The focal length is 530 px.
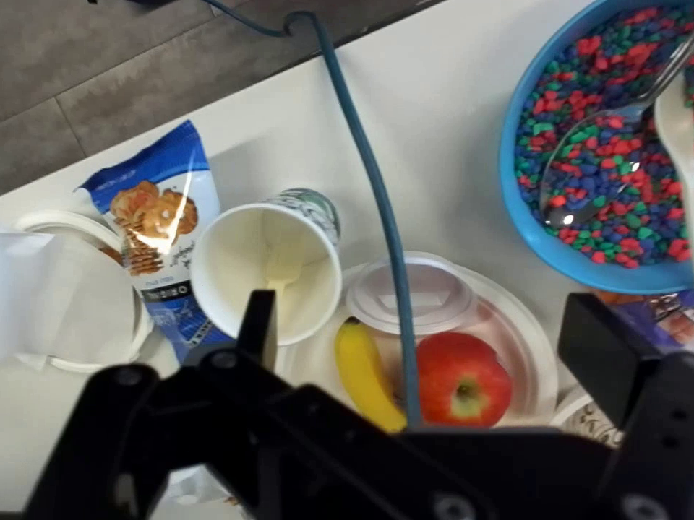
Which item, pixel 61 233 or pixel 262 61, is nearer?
pixel 61 233

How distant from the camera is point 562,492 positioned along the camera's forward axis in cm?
8.5

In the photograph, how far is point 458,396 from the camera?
0.367m

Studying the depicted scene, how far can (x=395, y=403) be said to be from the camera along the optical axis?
41.6 cm

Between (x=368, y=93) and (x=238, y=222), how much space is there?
0.454ft

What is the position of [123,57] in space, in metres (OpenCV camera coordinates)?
(-0.581, -0.527, 1.350)

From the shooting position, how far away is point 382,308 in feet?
1.325

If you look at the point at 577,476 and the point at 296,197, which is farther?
the point at 296,197

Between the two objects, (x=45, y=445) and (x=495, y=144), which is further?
(x=45, y=445)

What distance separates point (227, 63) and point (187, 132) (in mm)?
1071

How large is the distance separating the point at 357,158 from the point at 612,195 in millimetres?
167

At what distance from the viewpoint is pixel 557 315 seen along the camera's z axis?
0.407 metres

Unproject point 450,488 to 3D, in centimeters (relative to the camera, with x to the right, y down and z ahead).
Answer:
(1.4, 3.2, 7.4)

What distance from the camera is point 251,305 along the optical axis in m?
0.148

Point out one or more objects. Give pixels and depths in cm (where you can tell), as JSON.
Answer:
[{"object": "cereal", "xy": [633, 243], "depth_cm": 33.5}, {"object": "cord", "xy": [371, 167]}, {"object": "apple", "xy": [460, 378], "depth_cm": 36.5}, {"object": "metal spoon", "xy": [685, 55], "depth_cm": 30.5}]

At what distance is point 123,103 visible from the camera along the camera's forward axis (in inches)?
54.56

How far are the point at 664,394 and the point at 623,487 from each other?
0.115 feet

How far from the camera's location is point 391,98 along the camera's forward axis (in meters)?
0.375
